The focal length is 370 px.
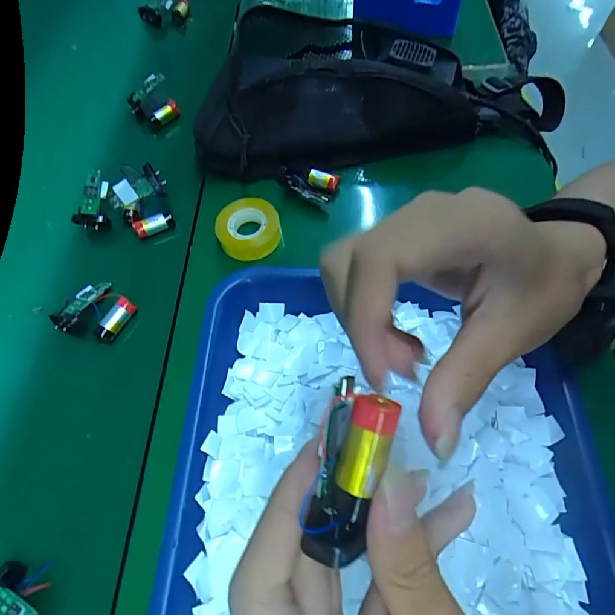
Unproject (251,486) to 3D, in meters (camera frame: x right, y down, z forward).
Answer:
(-0.035, 0.110, 0.229)

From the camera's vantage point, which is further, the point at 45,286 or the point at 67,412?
the point at 45,286

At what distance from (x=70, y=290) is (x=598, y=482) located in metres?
0.423

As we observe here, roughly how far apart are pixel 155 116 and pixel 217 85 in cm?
9.9

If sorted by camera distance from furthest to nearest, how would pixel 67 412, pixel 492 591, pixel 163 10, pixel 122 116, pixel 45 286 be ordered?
pixel 163 10 → pixel 122 116 → pixel 45 286 → pixel 67 412 → pixel 492 591

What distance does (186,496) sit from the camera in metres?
0.223

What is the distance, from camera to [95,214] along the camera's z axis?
0.352 m

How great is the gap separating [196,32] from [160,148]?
247 millimetres

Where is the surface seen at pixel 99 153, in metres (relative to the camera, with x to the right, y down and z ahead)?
(-0.240, -0.178, 0.429)

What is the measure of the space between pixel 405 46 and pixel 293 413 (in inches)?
13.93

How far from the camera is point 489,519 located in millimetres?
219

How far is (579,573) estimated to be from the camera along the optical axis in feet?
0.657

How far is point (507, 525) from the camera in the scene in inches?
8.58

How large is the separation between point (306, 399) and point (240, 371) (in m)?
0.058

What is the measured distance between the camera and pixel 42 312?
1.079 feet

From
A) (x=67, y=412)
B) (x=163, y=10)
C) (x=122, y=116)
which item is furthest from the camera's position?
(x=163, y=10)

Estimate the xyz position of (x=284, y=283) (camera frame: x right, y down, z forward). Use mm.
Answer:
(-18, -19, 292)

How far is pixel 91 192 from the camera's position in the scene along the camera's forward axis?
350 millimetres

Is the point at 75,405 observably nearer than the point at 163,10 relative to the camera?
Yes

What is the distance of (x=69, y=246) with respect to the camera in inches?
14.32

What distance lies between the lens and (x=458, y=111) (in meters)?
0.358

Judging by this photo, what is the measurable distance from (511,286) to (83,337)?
326 millimetres
